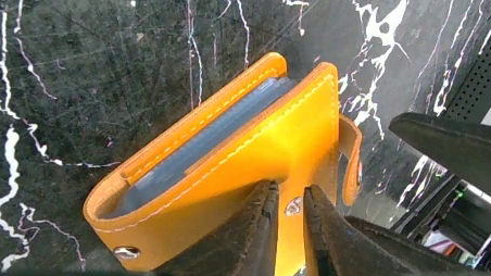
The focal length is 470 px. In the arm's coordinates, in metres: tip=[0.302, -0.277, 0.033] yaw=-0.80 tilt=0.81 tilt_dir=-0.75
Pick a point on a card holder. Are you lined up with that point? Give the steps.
Card holder: pixel (266, 132)
Where the gripper would land if lowered straight down: (282, 185)
Error right in the picture ≈ -0.004 m
Error up in the picture ≈ 0.028 m
Picture right, in the arm's axes = (cos(yaw), sin(yaw)) = (cos(-0.80), sin(-0.80)) = (0.697, -0.717)
Picture up, in the arm's axes = (-sin(yaw), cos(yaw)) = (0.717, 0.697)
Move = error right × picture right + error up × picture up = -0.004 × (0.697, -0.717) + 0.028 × (0.717, 0.697) = (0.017, 0.022) m
New position = tip + move = (0.302, -0.277) + (0.017, 0.022) = (0.319, -0.255) m
Length of the move = √(0.017² + 0.022²) = 0.028 m
Lined up (within 0.02 m)? 0.028 ≥ 0.02, so no
